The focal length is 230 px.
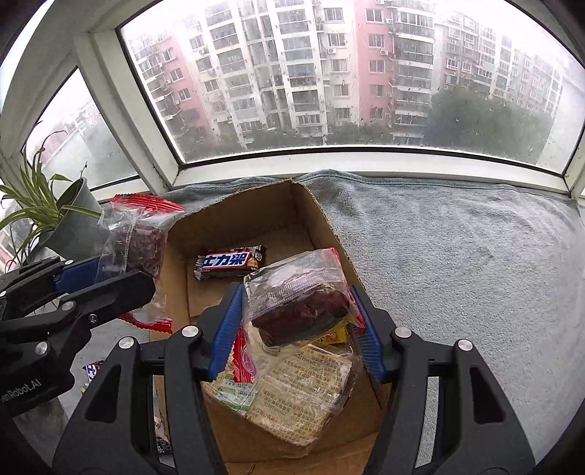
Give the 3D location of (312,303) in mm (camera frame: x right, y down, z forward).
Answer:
(8, 30, 89)

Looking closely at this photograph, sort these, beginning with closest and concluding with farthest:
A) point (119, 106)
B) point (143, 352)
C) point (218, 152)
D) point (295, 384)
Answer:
1. point (143, 352)
2. point (295, 384)
3. point (119, 106)
4. point (218, 152)

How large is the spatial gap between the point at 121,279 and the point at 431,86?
0.352 m

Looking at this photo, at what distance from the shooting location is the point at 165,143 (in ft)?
1.002

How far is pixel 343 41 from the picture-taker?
0.604 ft

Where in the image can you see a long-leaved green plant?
[40,185]

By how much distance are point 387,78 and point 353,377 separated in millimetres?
313

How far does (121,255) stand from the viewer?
88 mm

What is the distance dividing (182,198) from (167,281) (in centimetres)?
17.2

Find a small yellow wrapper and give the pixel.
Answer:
(332, 336)

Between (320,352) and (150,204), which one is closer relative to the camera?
(150,204)

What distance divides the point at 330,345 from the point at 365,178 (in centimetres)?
21.5

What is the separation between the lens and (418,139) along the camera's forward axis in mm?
274

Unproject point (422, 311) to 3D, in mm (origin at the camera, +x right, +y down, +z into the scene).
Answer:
(124, 77, 182)

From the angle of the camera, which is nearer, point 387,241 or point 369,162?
point 387,241

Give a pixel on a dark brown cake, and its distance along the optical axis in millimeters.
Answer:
(299, 299), 89 millimeters

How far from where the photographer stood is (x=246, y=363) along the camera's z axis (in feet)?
0.291

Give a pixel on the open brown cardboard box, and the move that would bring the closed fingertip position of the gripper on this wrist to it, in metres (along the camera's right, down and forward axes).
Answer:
[256,219], offset (-0.042, -0.049, 0.115)

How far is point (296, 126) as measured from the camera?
28.9 cm

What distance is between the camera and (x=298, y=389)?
0.128 m

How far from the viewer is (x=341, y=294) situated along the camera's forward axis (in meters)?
0.089
